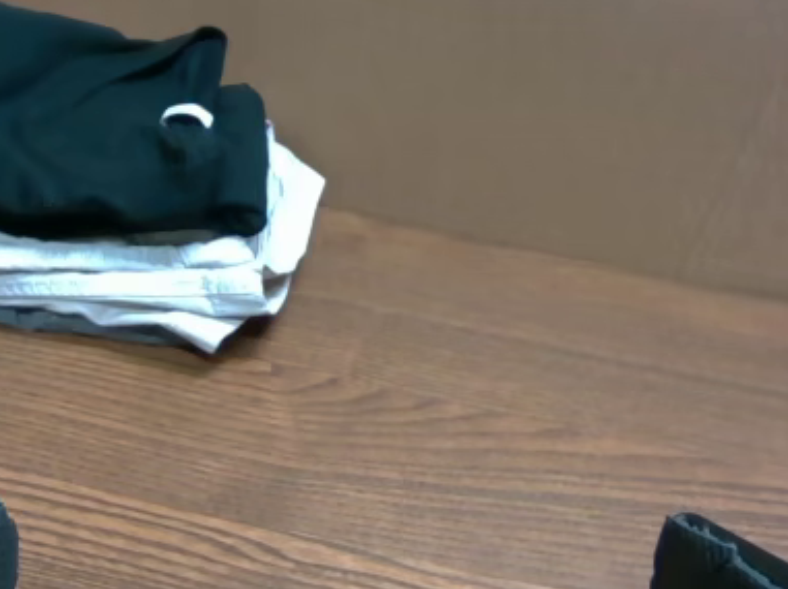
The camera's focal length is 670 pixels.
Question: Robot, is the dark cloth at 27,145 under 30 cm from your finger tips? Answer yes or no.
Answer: no

